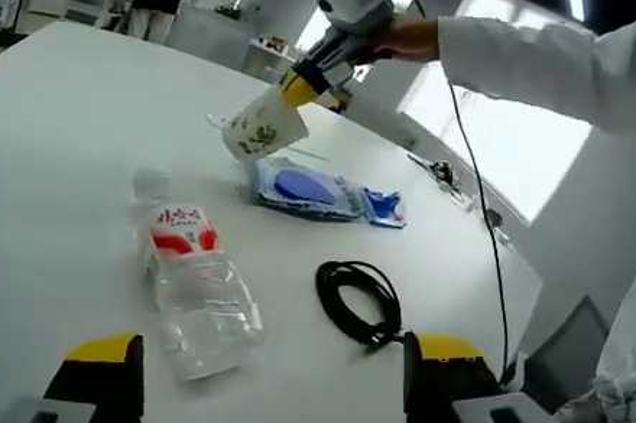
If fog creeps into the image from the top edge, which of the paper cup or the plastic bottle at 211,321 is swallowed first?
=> The paper cup.
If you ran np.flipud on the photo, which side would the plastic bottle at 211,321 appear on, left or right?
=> Left.
